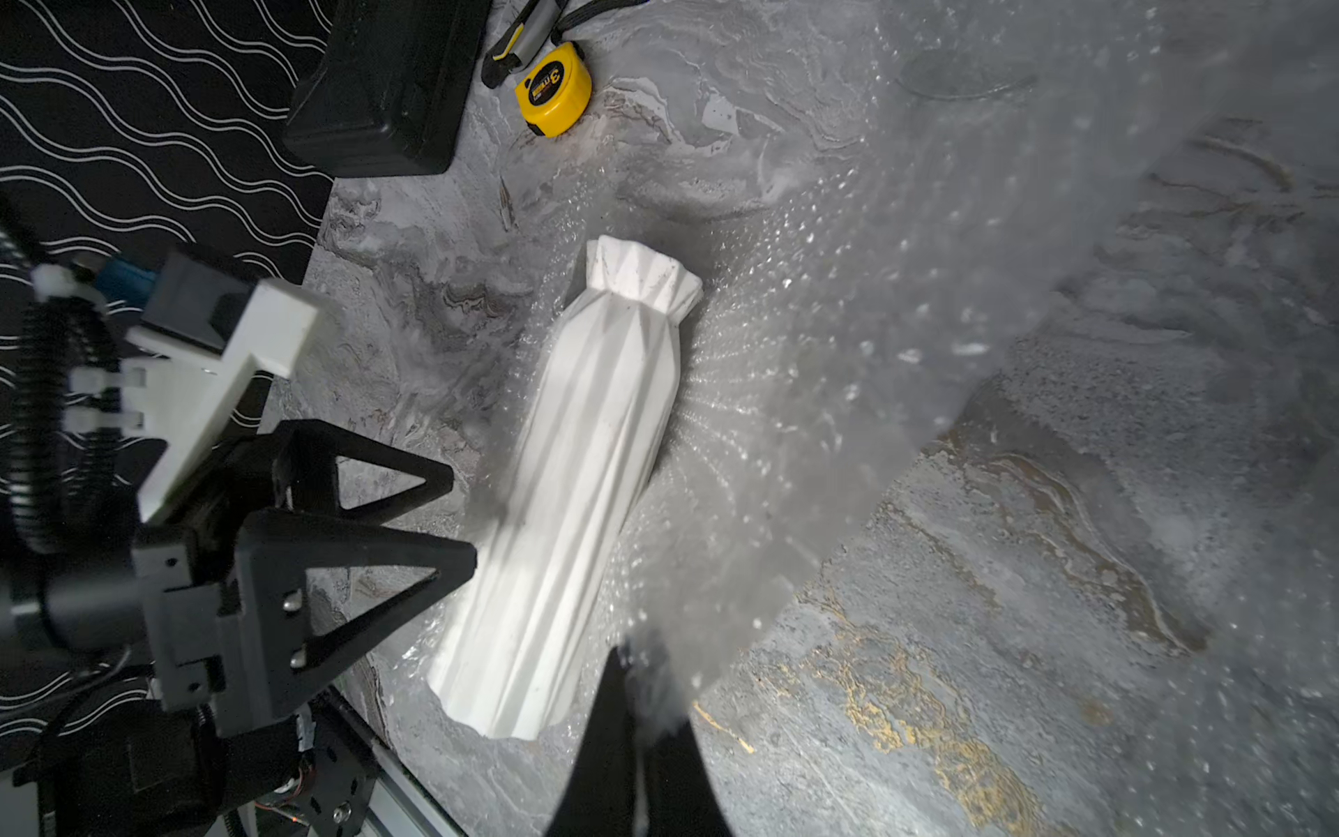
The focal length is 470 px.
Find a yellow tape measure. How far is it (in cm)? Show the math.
Position in the image: (555, 88)
Edge pixels: (521, 113), (588, 72)
Apparent size = √((588 − 521)² + (113 − 72)²) = 79 px
Actual size ≈ 5.9 cm
Distance from the camera = focal length × actual size / apparent size = 470 × 5.9 / 79 = 35.1 cm
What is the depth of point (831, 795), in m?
0.224
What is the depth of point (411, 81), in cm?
40.3
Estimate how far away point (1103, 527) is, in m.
0.196
